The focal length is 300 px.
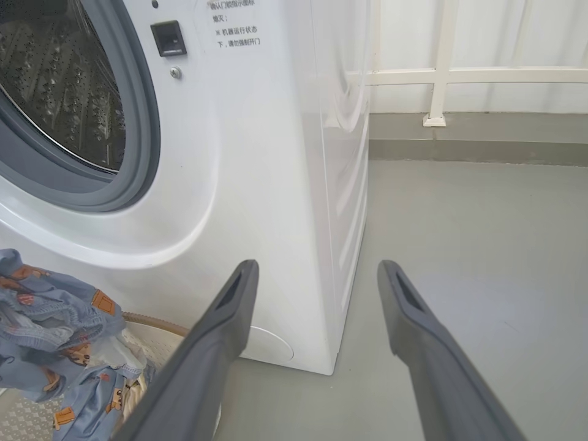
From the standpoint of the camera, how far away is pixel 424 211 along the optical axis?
0.729 m

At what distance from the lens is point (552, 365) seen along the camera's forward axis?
1.336 ft

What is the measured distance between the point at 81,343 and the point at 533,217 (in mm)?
847

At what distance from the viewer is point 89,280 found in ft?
1.470

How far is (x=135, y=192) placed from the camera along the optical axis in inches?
12.64

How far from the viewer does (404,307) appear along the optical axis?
81 mm

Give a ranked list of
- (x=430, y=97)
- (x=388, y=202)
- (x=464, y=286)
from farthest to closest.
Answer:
1. (x=430, y=97)
2. (x=388, y=202)
3. (x=464, y=286)

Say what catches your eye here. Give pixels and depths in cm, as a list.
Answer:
- steel drum (58, 79): 49.7 cm
- basket (157, 322): 41.7 cm
- white railing (530, 77): 77.8 cm

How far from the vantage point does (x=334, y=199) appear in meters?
0.318

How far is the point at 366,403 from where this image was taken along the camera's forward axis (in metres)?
0.412

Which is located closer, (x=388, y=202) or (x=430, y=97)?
(x=388, y=202)

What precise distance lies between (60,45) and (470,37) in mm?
970

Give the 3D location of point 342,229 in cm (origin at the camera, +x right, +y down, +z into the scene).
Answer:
(6.2, 1.2, 38.6)

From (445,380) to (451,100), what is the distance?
1.149 metres

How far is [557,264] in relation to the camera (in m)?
0.545

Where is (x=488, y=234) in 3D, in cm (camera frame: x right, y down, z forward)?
(42.1, 3.2, 63.5)

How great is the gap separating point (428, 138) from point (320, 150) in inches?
30.73

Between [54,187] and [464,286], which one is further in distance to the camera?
[464,286]
